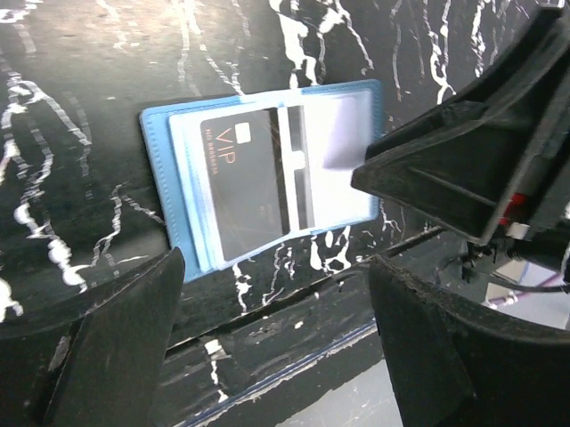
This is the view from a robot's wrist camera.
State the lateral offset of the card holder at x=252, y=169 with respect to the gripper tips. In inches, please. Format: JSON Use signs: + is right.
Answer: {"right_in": -0.6}
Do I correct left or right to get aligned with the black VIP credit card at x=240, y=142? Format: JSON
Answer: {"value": "left"}
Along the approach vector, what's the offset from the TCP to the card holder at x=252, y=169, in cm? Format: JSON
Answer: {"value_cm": 7.8}
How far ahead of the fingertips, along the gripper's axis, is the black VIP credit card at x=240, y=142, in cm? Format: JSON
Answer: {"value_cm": 8.5}
